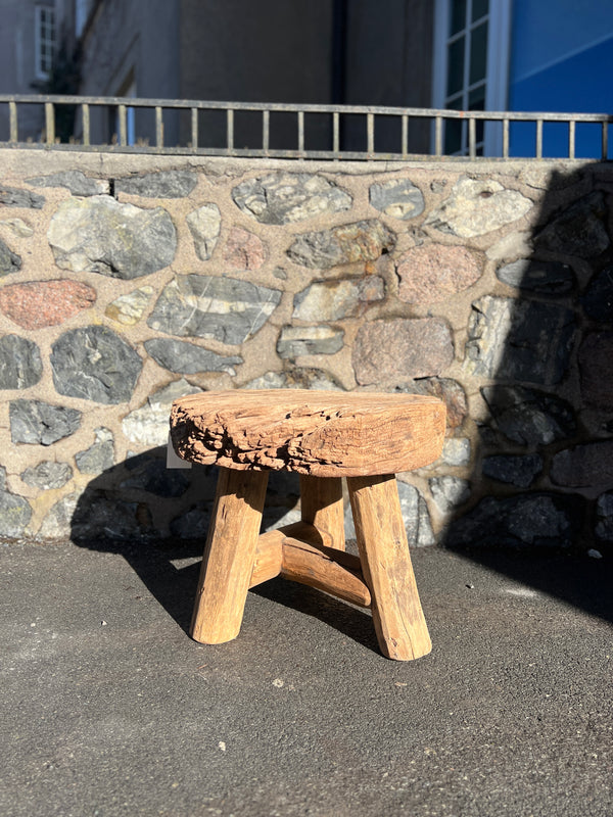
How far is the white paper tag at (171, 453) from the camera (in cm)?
202.7
